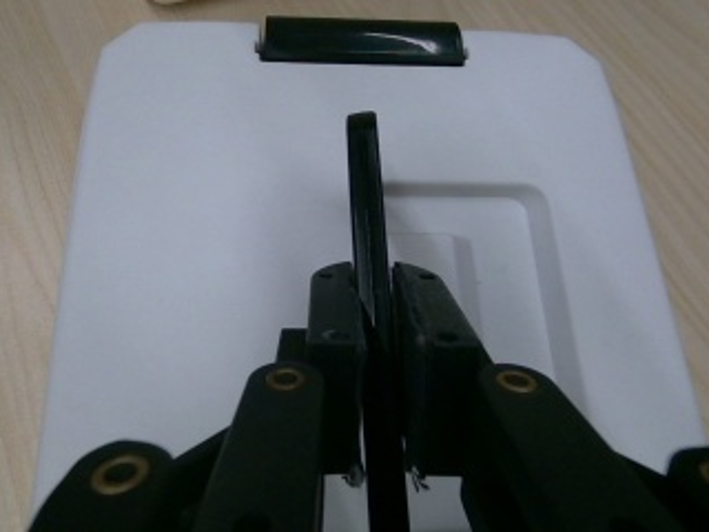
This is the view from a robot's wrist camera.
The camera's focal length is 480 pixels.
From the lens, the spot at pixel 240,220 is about 5.3 inches away.
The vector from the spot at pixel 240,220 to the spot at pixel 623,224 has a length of 4.5 inches.
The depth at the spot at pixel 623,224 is 6.0 inches.
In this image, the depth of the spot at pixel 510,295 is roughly 5.8 inches.
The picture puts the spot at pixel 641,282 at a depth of 5.8 inches.
